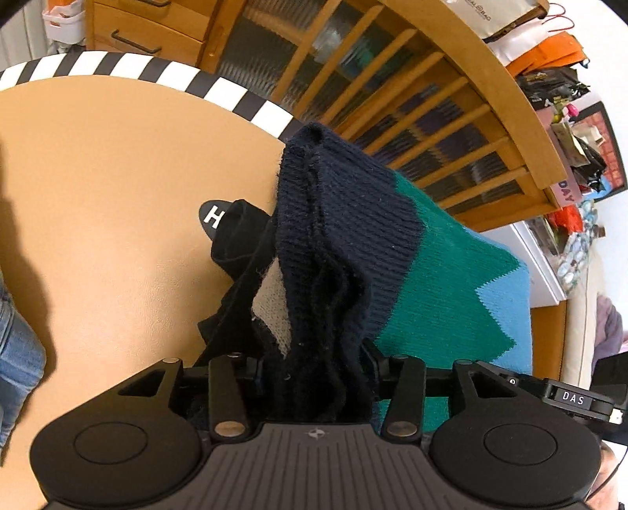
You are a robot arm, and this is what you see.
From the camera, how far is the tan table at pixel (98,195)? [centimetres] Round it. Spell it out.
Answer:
thirteen centimetres
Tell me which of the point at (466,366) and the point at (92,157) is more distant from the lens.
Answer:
the point at (92,157)
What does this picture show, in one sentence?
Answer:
A black gripper holds a bundled navy, green and light blue knit garment over a tan surface with a black-and-white checked edge, with wooden furniture and assorted bags in the background.
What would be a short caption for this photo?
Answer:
Gripper holding a folded knit garment
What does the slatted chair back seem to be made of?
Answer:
Wood
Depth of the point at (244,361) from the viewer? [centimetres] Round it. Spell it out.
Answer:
eleven centimetres
